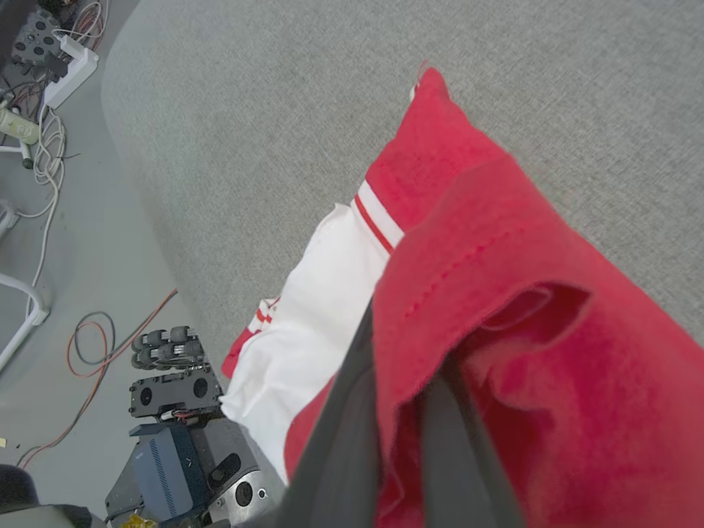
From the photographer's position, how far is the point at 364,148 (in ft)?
0.616

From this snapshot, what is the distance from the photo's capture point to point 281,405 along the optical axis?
174mm

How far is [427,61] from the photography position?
0.582ft

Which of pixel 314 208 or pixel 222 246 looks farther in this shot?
pixel 222 246

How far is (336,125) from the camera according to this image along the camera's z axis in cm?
20.0

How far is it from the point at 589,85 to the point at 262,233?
179 mm

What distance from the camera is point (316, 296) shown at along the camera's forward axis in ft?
0.585

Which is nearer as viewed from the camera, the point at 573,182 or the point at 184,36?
the point at 573,182

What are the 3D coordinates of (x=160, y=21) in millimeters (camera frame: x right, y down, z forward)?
(-176, -223, 339)

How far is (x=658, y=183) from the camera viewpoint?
118mm

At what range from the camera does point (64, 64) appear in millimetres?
1518

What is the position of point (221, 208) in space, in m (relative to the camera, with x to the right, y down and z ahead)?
(-0.085, -0.036, 0.245)

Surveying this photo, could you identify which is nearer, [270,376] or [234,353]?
[270,376]

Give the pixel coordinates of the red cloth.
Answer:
(541,293)

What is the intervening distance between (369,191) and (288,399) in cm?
10.5

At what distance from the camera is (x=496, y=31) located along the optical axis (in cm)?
16.1

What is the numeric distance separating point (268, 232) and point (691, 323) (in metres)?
0.199
